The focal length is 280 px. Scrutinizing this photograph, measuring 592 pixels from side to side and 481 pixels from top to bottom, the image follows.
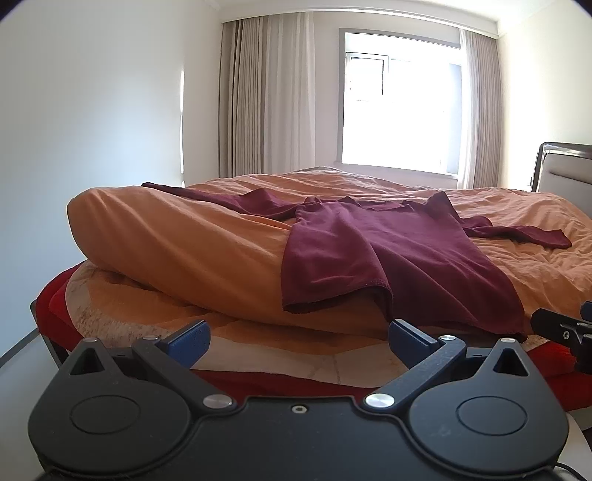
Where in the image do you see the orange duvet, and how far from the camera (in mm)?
[177, 244], 418 mm

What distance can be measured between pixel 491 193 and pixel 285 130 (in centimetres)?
234.2

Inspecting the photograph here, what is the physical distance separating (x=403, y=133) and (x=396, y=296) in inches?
137.18

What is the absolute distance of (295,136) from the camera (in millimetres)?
2796

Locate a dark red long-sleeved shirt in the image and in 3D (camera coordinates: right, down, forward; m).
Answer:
(377, 255), at (0.108, -0.002, 0.379)

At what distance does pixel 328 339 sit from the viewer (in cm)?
35.2

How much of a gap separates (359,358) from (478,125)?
3123mm

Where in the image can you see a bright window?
[400, 99]

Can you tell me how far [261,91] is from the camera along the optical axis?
265.8 cm

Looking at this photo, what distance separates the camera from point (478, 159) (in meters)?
2.437

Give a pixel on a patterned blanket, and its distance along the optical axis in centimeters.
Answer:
(296, 359), 31.5 centimeters

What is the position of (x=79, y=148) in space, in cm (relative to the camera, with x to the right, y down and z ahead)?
(-130.2, -63.7, 116.3)

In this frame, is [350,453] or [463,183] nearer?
[350,453]

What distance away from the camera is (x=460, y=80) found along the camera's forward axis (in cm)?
260.2

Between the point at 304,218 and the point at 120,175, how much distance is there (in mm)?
1664

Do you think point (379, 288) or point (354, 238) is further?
point (354, 238)

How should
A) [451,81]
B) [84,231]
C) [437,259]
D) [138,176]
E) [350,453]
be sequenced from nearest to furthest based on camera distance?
[350,453]
[437,259]
[84,231]
[138,176]
[451,81]

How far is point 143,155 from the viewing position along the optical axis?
5.807 ft

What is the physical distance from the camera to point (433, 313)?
1.028ft

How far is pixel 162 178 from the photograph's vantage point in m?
2.047

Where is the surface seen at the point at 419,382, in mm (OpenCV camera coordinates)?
(34, 36, 68)
